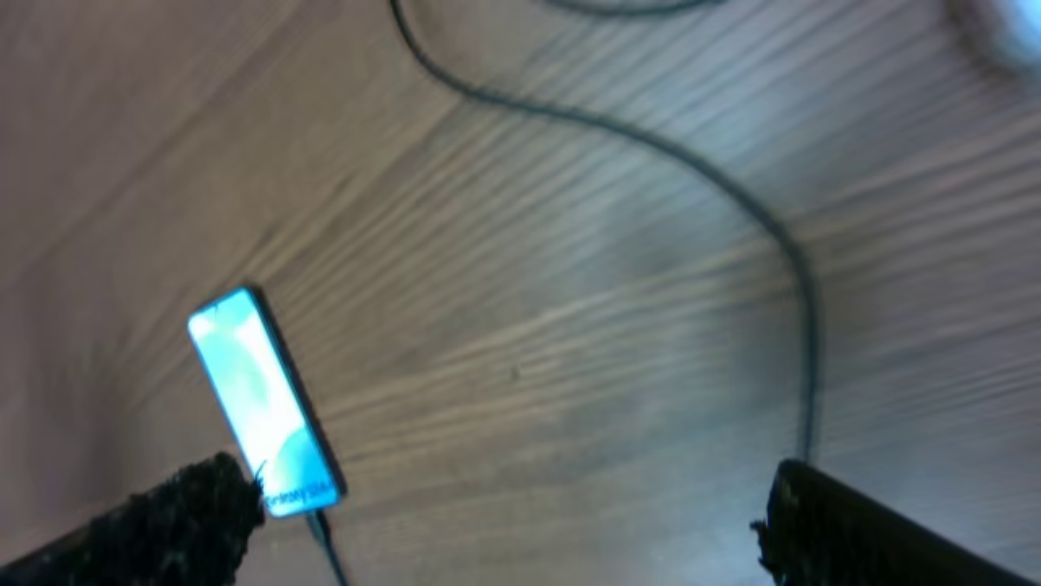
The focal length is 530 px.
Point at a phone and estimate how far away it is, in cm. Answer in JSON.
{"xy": [233, 332], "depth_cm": 35.7}
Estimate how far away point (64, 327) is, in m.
0.45
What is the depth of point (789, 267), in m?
0.23
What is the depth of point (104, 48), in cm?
36.6
